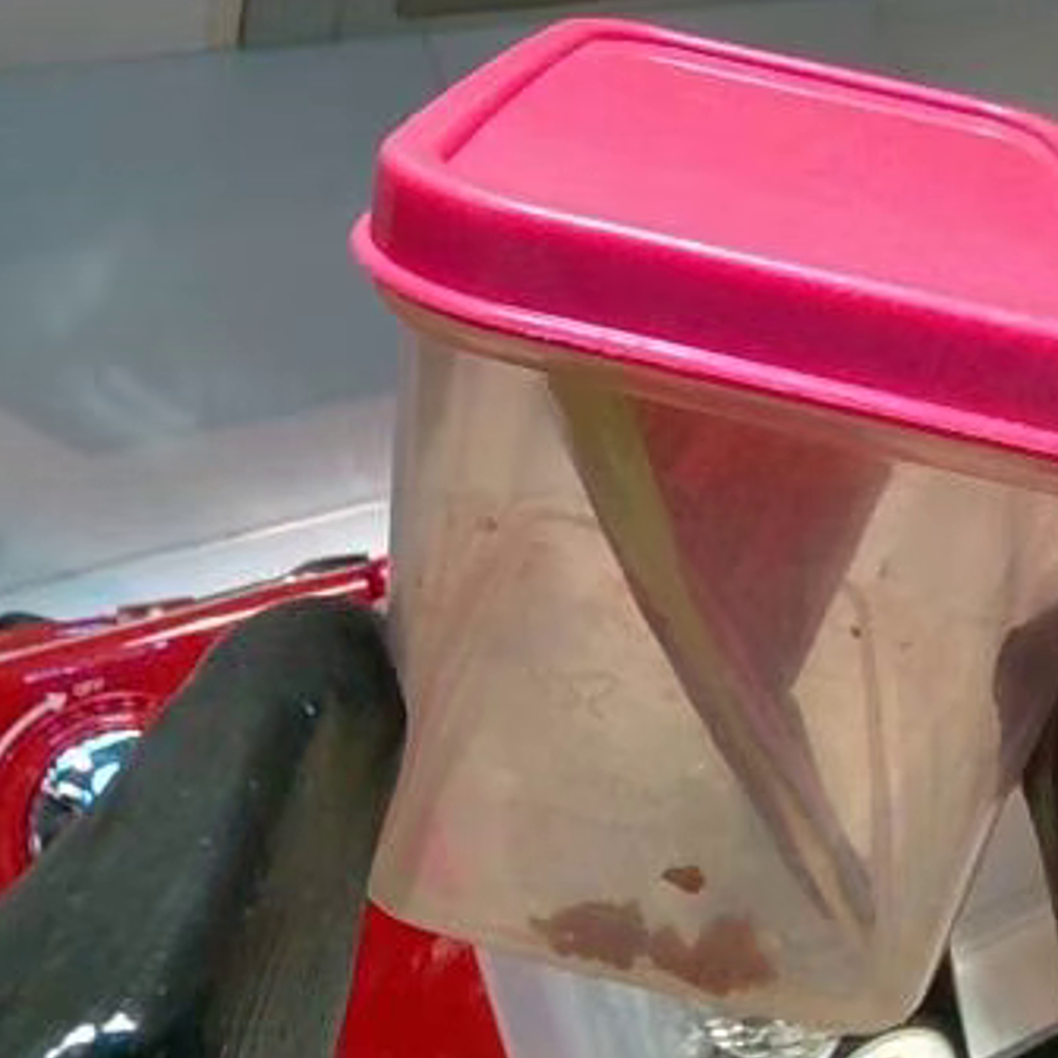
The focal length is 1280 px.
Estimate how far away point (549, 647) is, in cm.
9.4
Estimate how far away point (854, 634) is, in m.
0.087
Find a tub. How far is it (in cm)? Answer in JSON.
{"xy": [804, 517], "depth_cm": 8.1}
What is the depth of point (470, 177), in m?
0.074
